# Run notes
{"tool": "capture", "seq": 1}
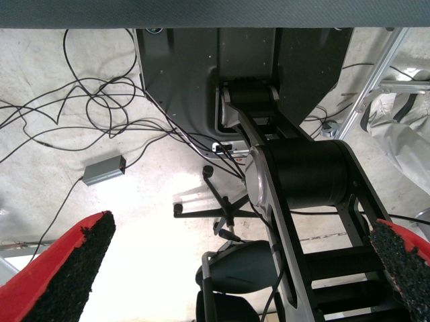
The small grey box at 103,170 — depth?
1293 mm
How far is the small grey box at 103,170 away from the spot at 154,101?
666 mm
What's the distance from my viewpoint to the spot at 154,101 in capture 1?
794 mm
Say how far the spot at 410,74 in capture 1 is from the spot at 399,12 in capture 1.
1426 mm
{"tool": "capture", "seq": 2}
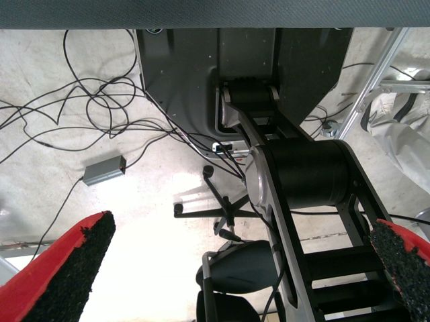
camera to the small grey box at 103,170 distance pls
1293 mm
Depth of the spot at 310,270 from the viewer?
342 mm
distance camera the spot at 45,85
1006 mm
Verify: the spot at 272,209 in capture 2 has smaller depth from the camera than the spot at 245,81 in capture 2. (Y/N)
Y
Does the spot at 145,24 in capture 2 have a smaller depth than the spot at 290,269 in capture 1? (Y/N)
Y
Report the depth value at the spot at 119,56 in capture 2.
975 mm
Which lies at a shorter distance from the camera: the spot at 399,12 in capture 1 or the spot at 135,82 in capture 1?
the spot at 399,12 in capture 1
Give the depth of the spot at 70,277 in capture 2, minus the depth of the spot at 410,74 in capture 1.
-1167 mm
